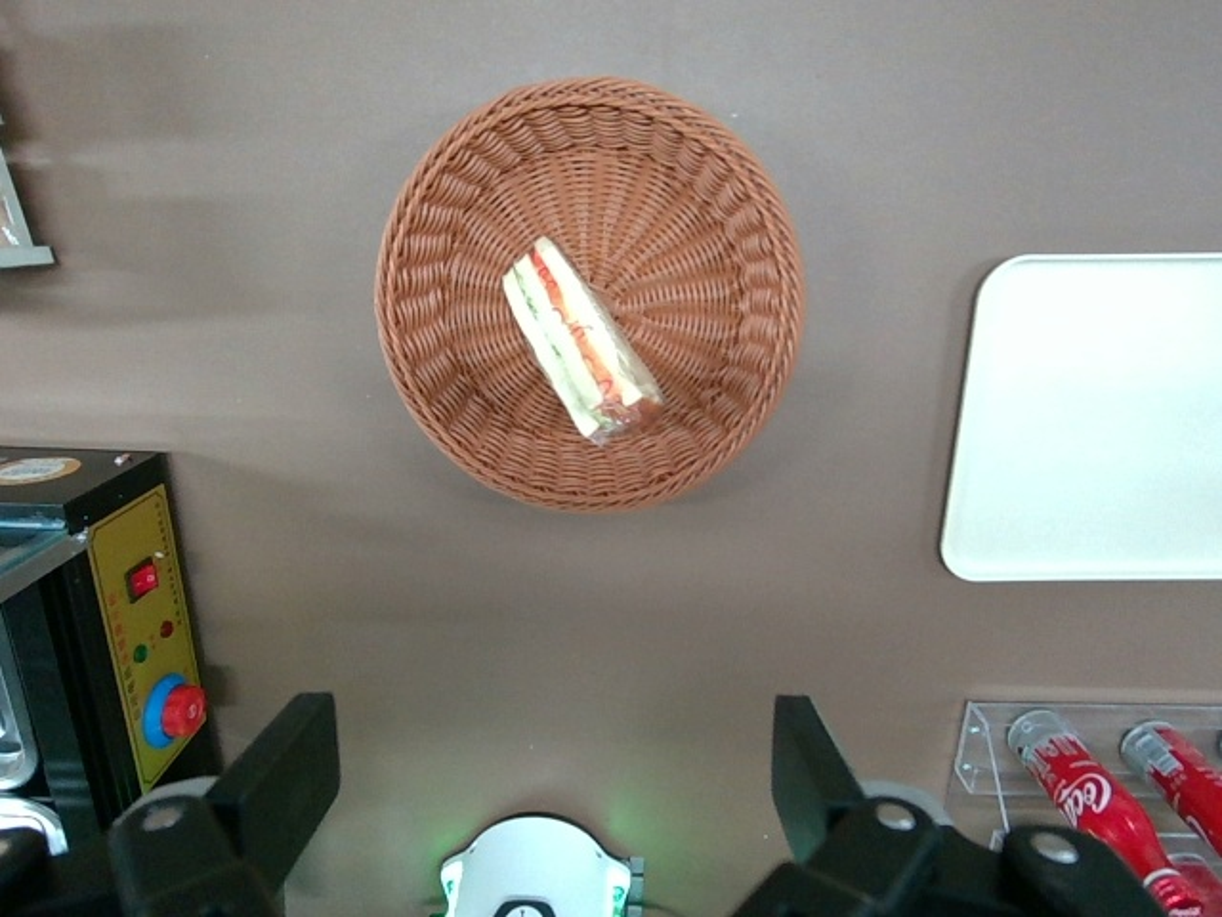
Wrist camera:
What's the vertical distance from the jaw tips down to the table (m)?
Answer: 0.44 m
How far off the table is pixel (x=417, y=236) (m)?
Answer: 0.04 m
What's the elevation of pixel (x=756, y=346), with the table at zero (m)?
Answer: 0.03 m
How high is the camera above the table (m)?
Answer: 0.57 m
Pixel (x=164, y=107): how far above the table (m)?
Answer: 0.00 m
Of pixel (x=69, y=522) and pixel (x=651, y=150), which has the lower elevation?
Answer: pixel (x=651, y=150)
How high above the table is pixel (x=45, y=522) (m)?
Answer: 0.12 m
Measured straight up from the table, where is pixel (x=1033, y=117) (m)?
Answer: 0.00 m
